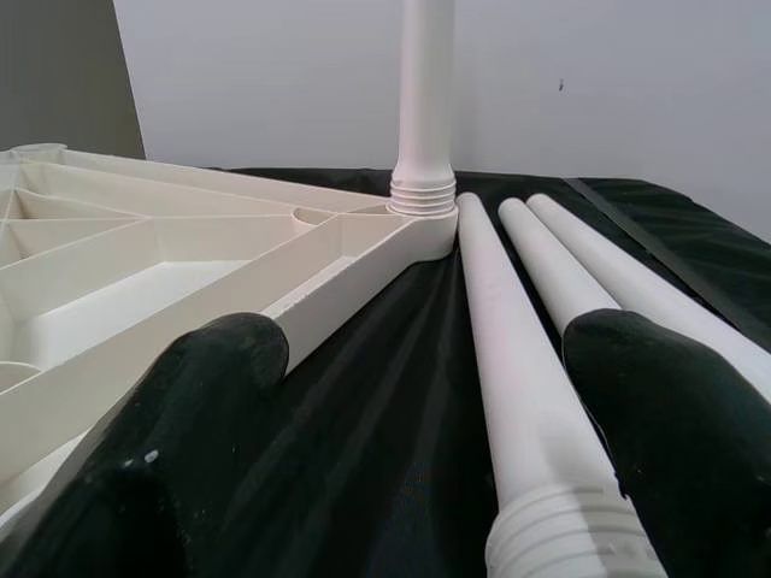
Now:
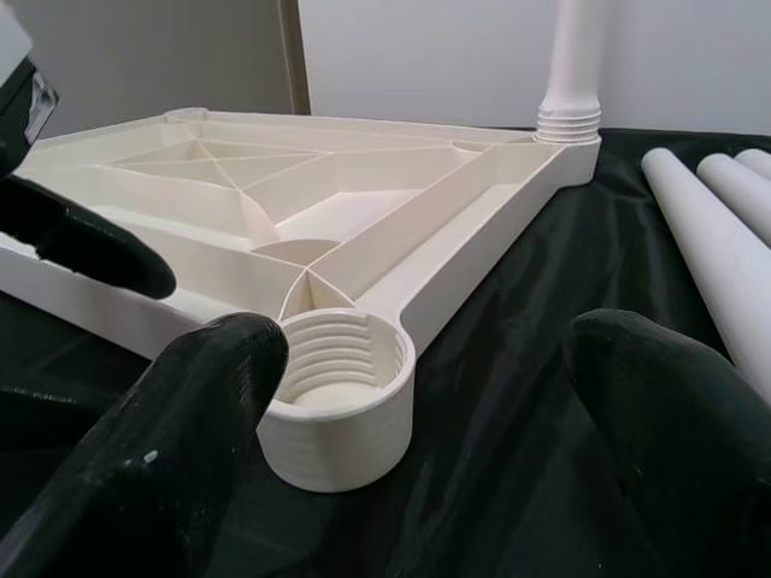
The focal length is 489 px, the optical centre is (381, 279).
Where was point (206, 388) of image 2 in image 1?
on the gripper
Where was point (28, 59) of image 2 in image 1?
out of view
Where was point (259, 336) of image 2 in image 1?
on the gripper
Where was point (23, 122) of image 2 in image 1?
out of view
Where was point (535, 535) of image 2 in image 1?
out of view
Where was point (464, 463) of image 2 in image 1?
[266, 532]
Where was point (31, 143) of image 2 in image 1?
out of view
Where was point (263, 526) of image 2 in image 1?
out of view
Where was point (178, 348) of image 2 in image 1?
on the gripper
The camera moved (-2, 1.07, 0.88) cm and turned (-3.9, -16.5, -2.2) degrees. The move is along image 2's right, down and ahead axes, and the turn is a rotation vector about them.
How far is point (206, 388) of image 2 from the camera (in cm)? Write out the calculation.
Match in image 1: it moves with the camera, so can't triangulate
Estimated depth ≈ 6.8 cm
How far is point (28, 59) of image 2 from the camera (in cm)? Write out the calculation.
Match in image 1: out of view, so can't triangulate
Estimated depth ≈ 14.5 cm
